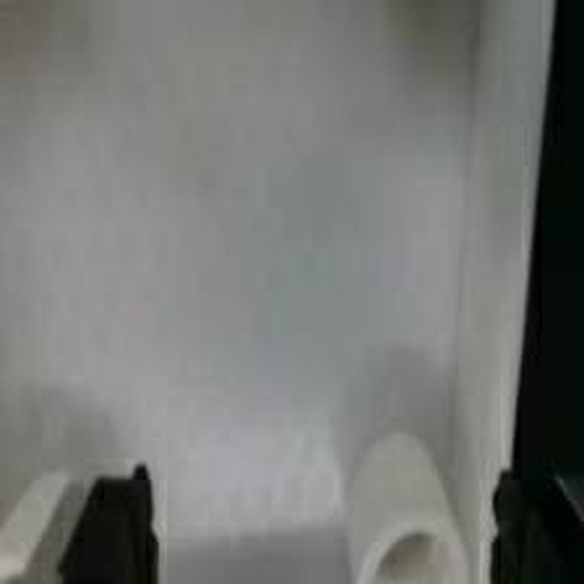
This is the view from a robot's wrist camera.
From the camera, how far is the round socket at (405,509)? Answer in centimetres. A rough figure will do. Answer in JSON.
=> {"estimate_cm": 12}
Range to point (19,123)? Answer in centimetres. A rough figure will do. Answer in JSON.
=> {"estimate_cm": 12}
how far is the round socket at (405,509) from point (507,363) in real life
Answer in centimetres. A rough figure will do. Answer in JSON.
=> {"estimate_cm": 4}
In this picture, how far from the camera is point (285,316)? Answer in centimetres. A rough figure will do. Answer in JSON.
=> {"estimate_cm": 13}
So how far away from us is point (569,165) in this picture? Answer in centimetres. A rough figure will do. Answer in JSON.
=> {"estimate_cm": 13}
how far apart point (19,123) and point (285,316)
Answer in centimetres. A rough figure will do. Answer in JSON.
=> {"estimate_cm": 8}
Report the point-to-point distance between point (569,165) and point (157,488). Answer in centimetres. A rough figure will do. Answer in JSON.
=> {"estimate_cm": 14}
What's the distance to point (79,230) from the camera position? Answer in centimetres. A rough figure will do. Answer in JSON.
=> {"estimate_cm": 12}
